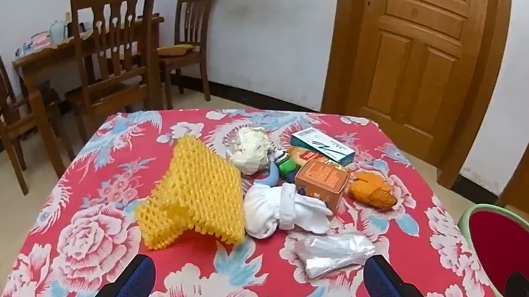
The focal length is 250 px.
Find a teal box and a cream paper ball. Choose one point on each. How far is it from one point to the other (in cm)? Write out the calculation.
Teal box: pixel (322, 145), depth ≈ 35.7 cm
Cream paper ball: pixel (251, 149), depth ≈ 29.7 cm
Offset across the image ≈ 10.2 cm
Depth offset = 35.7 - 29.7 = 6.0 cm
Distance = √(offset across the image² + depth offset²) = √(10.2² + 6.0²) = 11.8 cm
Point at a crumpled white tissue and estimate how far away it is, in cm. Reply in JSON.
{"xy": [286, 210], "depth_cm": 22.9}
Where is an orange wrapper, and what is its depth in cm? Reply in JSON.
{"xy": [372, 192], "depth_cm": 27.2}
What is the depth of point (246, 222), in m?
0.234
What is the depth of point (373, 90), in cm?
145.0
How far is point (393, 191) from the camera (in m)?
0.318
